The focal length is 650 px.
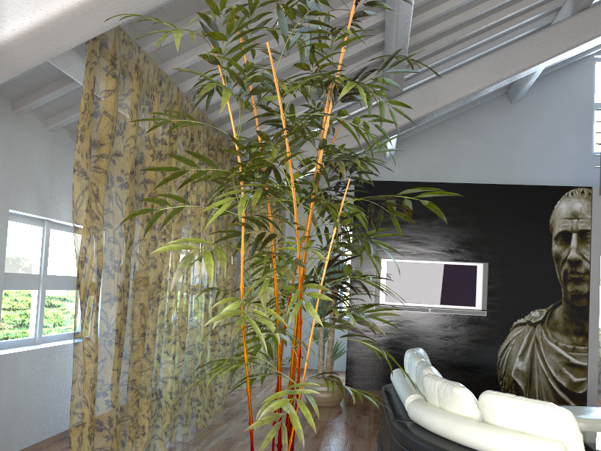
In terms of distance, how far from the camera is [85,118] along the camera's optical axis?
11.0 m

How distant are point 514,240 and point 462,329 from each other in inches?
49.3

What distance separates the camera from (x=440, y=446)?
3003mm

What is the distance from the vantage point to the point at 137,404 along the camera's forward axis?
10681 mm

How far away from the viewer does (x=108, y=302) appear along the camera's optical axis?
6.96 m

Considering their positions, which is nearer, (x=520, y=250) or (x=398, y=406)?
(x=398, y=406)

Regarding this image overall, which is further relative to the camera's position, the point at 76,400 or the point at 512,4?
the point at 76,400

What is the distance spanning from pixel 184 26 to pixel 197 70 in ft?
2.62

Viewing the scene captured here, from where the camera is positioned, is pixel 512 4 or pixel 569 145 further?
pixel 569 145

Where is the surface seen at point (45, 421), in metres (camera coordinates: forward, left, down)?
(4.67, 1.86, 1.43)

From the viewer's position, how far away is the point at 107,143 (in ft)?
38.9

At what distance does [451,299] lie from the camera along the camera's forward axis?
26.1ft

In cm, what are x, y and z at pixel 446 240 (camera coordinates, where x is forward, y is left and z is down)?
(808, -179, 19)

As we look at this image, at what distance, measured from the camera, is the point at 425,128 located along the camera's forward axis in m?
9.85

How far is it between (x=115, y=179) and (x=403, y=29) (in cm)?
396

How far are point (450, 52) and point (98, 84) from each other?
371 cm

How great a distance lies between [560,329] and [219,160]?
7496 millimetres

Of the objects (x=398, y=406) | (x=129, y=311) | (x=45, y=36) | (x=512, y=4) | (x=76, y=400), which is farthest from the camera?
(x=76, y=400)

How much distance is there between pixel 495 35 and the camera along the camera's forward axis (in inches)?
272

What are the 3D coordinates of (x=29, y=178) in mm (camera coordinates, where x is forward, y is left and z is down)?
(4360, 1826, -318)

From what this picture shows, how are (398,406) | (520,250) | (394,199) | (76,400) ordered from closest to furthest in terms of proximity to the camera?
(394,199) → (398,406) → (520,250) → (76,400)

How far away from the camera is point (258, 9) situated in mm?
4369

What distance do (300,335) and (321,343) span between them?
4.47m
